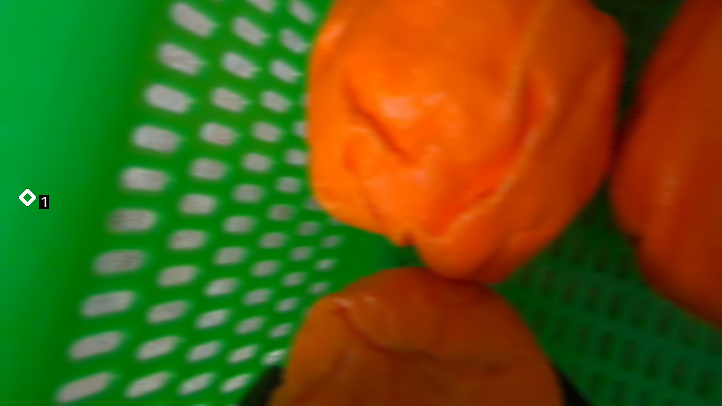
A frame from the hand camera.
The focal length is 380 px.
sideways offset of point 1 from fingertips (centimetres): 6 left
